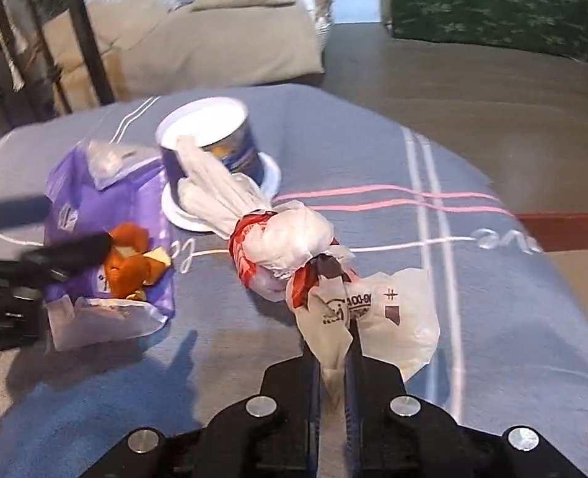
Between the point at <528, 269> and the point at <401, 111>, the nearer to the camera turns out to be the point at <528, 269>.
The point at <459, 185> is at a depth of 25.4 centimetres.
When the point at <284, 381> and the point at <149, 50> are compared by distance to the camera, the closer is the point at <284, 381>.
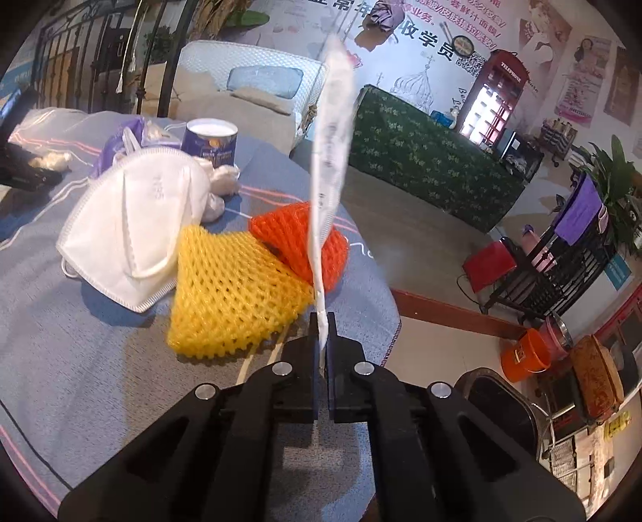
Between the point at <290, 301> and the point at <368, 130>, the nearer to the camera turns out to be the point at <290, 301>.
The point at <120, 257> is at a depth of 10.2 centimetres.
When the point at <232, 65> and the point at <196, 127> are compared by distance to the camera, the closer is the point at <196, 127>.
